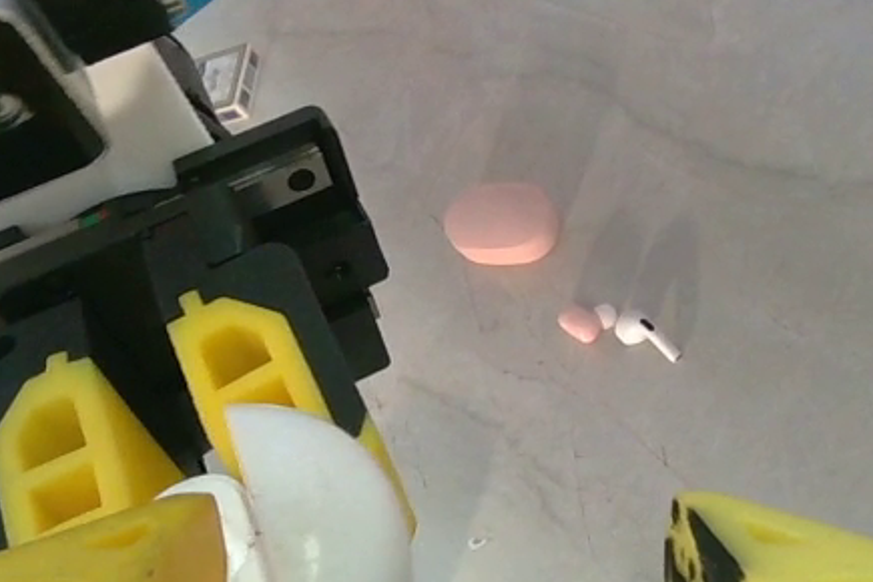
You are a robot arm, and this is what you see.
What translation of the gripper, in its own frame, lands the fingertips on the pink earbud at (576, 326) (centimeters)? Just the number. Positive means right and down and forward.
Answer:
[6.7, 13.2, 25.2]
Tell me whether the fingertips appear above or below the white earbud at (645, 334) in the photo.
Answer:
Below.
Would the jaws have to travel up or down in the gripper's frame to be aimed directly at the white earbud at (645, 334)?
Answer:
down
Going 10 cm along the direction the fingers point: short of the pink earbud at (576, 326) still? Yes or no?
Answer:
Yes.
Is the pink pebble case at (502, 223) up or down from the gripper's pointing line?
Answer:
down
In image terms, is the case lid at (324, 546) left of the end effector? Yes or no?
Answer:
Yes.
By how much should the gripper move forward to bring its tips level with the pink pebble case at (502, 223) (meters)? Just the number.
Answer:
0.301
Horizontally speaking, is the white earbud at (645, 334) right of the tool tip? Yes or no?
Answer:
Yes.
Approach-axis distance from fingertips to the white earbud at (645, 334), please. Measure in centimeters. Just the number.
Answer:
23.8
